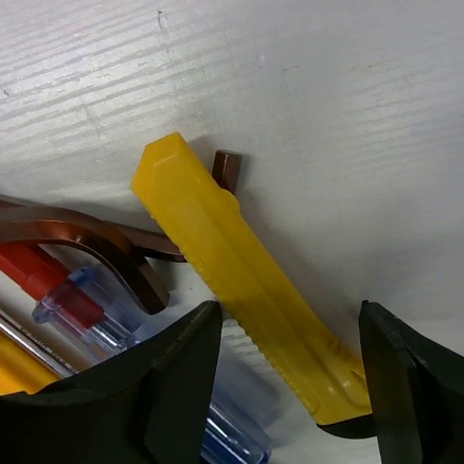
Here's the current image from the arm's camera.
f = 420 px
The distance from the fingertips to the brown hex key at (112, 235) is 2.5 in.
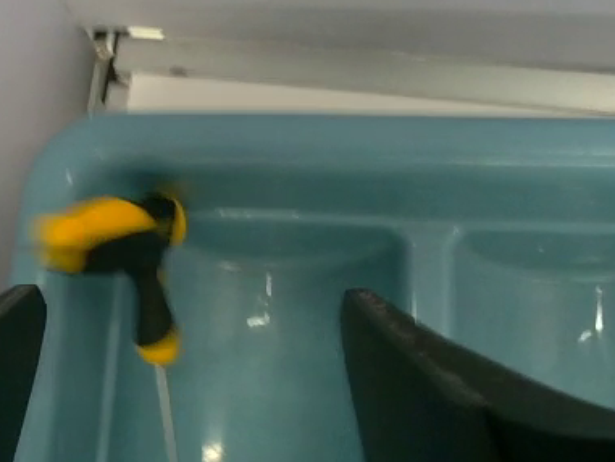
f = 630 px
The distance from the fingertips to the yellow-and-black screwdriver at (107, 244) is 2.0 in.
